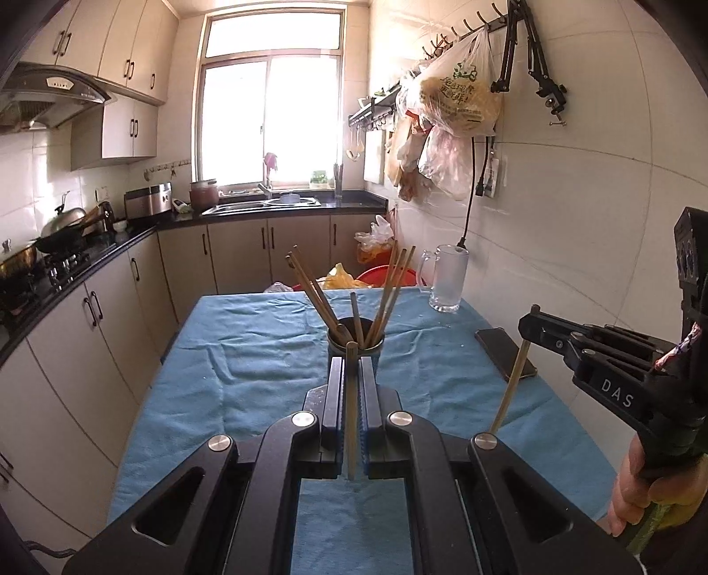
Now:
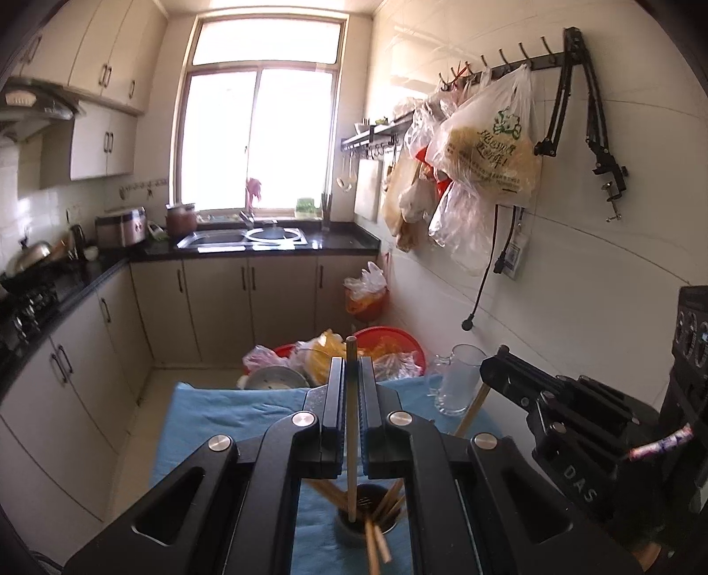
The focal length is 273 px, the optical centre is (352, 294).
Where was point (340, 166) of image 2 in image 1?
[349, 139]
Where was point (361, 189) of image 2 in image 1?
[369, 157]
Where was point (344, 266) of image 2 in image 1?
[355, 223]
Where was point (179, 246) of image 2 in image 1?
[203, 214]
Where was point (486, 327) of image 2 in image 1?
[476, 246]
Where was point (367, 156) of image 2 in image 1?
[373, 128]
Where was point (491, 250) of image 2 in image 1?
[472, 179]
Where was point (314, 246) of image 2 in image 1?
[327, 206]
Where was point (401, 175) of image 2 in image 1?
[399, 136]
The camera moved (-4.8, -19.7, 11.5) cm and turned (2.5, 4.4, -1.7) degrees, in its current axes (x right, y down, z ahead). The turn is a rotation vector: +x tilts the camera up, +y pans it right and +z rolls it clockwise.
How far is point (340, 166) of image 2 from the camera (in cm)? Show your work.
In image 1: (349, 139)
Lens distortion: too large to triangulate
Depth by eye ≈ 170.4 cm
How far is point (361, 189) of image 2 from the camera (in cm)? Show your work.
In image 1: (369, 157)
Lens distortion: too large to triangulate
Depth by eye ≈ 162.6 cm
